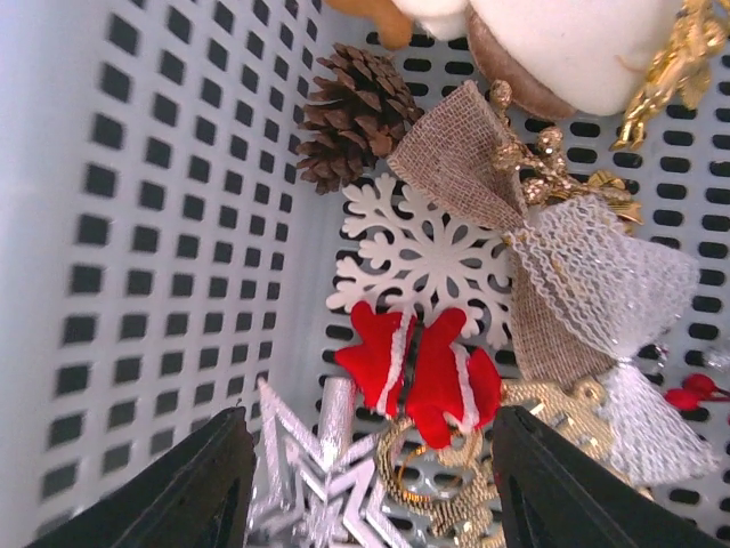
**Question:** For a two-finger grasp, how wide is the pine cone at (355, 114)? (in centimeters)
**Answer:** 4 centimeters.

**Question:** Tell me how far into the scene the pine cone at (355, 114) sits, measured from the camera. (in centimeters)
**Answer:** 14 centimeters.

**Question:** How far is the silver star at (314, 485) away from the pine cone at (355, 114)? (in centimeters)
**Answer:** 12 centimeters.

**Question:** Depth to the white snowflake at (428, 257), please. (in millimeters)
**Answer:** 161 millimeters.

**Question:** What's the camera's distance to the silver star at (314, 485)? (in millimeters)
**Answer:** 142 millimeters.

